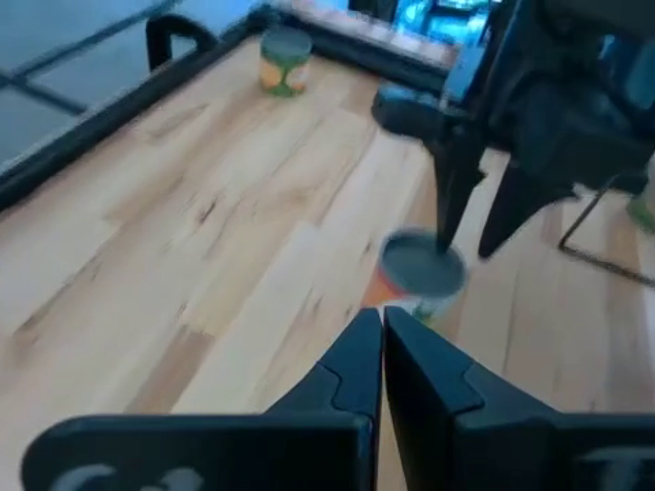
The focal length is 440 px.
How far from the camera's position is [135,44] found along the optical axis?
2323 millimetres

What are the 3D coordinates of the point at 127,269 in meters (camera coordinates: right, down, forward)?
(-0.168, 0.020, 0.375)

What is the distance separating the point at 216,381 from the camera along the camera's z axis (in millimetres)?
324

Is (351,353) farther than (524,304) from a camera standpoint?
No

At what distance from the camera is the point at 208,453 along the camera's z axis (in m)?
0.04

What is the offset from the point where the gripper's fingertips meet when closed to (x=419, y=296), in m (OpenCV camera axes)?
(0.050, 0.015, 0.195)

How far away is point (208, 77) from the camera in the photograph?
1.922 ft

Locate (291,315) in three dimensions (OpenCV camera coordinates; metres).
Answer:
(-0.030, 0.059, 0.370)

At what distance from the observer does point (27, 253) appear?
370 millimetres

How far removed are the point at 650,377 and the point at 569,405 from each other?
0.10m

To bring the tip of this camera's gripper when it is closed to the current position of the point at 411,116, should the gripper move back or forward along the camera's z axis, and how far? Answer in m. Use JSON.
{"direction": "forward", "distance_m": 0.147}

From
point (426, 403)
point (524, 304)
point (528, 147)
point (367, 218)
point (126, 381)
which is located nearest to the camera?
point (426, 403)

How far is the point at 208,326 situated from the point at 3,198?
0.22 m

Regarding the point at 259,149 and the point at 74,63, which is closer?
the point at 259,149

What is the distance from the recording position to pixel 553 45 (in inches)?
9.40

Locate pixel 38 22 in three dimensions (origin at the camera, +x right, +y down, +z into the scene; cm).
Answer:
(-149.1, -115.3, 231.6)

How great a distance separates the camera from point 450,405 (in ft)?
0.20

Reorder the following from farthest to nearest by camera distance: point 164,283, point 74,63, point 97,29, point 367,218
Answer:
point 97,29 > point 74,63 > point 367,218 > point 164,283

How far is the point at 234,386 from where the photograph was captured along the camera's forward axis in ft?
1.06

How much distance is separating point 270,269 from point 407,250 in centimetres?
13.4

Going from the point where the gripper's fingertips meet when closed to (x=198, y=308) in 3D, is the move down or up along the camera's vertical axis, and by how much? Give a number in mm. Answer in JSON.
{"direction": "down", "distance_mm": 31}

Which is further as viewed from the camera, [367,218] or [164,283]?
[367,218]

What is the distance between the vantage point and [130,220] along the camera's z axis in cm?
40.9

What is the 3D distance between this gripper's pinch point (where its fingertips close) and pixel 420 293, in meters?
0.20

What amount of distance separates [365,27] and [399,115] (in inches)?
22.11

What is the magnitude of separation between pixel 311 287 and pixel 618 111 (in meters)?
0.26

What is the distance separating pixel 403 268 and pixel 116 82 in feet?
7.17
